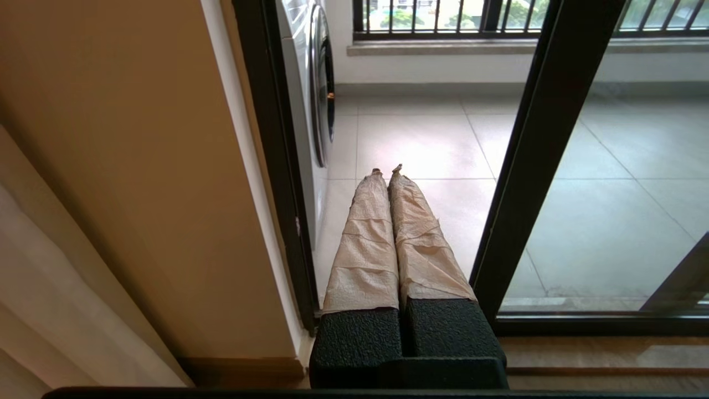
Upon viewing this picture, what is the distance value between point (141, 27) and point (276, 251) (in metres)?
0.427

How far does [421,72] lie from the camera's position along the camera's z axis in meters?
2.087

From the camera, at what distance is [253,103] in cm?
53.4

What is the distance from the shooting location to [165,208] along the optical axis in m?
0.562

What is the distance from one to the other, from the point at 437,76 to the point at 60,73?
77.15 inches

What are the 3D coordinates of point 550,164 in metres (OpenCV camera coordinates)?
(0.329, -0.066, 0.602)

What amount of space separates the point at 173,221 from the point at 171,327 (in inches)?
13.42

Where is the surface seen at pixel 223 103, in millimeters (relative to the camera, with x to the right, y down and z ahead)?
(-158, -124, 446)

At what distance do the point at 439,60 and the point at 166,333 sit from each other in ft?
6.157

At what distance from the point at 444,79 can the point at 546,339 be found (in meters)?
1.578

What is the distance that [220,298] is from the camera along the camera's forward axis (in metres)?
0.717

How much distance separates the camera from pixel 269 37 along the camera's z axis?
1.580ft

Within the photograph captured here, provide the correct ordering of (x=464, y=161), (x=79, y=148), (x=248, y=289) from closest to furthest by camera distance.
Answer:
(x=79, y=148) < (x=248, y=289) < (x=464, y=161)

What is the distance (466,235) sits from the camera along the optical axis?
130.0cm

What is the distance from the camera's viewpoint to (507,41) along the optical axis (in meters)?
2.005

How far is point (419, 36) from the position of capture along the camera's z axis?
2.082m

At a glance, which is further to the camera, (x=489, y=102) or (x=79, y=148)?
(x=489, y=102)

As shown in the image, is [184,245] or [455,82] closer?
[184,245]

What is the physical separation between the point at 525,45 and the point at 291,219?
188.7 cm

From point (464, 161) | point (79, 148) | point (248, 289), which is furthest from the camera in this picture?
point (464, 161)

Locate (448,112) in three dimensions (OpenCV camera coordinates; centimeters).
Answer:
(53.0, -51.1, 201.7)

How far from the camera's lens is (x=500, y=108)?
6.661 ft

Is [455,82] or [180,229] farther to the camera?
[455,82]
